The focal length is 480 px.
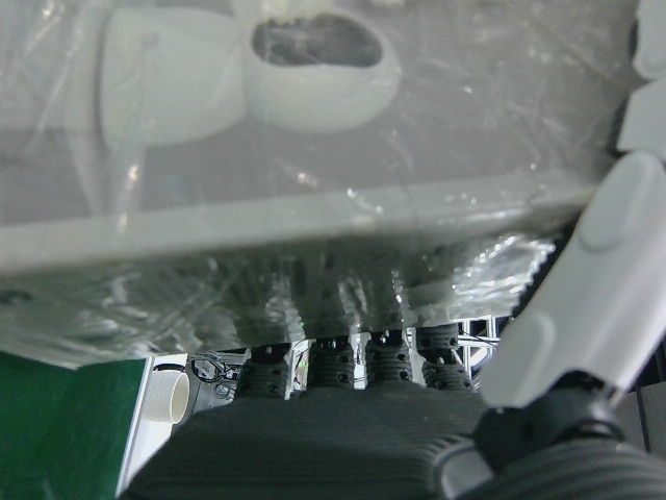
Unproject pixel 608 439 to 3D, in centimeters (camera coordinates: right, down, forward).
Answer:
(4.0, 2.7, 6.9)

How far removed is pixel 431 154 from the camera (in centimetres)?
8.4

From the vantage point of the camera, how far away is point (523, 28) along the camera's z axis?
8.7 cm

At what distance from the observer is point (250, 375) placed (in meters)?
0.162

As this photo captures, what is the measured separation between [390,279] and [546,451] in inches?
1.93

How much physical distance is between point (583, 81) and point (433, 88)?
2.6cm

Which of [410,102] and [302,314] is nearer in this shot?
[410,102]

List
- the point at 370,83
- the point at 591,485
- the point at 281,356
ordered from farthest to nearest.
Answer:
the point at 281,356, the point at 370,83, the point at 591,485

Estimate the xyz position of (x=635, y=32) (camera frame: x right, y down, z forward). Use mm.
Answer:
(52, -38, 83)

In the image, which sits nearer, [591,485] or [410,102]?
[591,485]

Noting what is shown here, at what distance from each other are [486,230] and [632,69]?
37 millimetres

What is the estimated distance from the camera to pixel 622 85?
8.3 cm

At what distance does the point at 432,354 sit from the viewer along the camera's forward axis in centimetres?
17.7

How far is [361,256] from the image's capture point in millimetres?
93

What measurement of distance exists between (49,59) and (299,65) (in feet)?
0.145

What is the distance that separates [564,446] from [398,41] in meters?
0.072

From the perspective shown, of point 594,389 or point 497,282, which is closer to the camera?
point 594,389

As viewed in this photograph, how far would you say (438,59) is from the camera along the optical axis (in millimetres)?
87

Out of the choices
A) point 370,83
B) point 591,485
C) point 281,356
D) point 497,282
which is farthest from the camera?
point 281,356

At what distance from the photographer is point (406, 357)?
17.6 cm

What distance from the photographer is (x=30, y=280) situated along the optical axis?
86 mm

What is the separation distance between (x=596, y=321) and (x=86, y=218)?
8.3 cm

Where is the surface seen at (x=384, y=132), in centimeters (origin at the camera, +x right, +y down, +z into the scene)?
(0.9, -2.1, 8.5)
